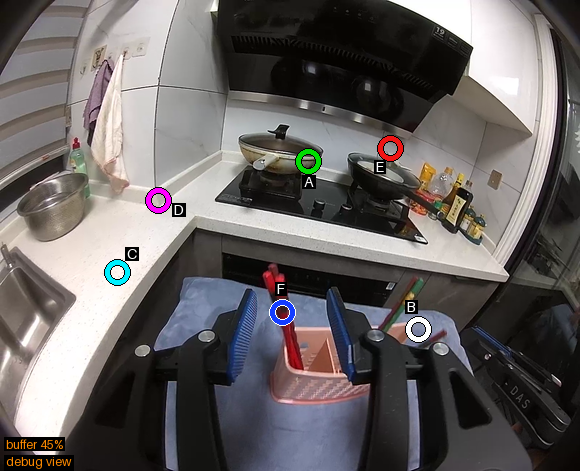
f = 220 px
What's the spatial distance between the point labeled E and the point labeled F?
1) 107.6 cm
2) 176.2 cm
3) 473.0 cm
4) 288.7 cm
1
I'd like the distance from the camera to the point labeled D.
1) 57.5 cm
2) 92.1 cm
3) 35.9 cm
1
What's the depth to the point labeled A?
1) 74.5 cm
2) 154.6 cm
1
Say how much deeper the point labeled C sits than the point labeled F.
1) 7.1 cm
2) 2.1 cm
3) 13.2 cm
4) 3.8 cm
3
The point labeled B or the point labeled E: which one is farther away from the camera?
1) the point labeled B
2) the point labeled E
2
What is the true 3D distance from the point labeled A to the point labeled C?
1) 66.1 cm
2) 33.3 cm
1
